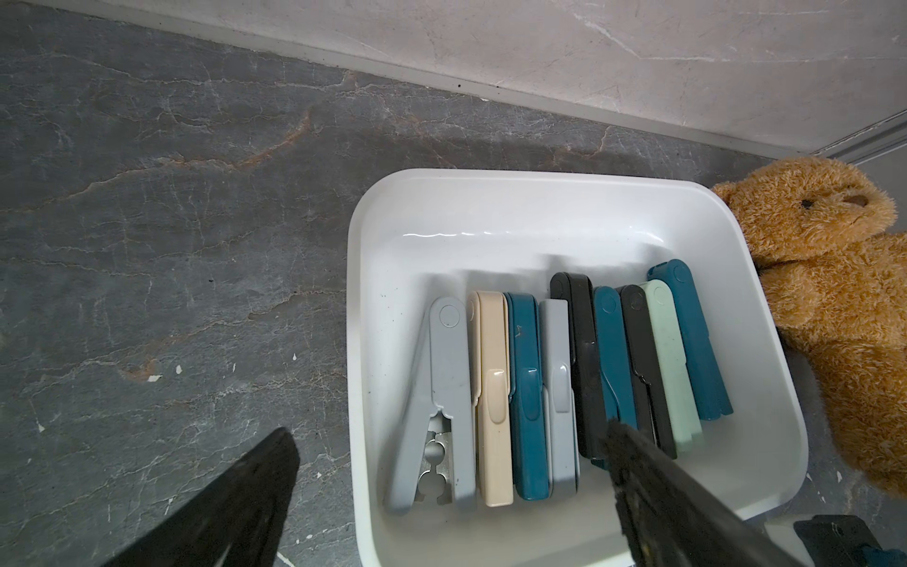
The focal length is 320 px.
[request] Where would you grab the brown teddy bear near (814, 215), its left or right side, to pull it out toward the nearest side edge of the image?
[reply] Right.
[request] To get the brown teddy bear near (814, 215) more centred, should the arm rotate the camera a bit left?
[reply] No.
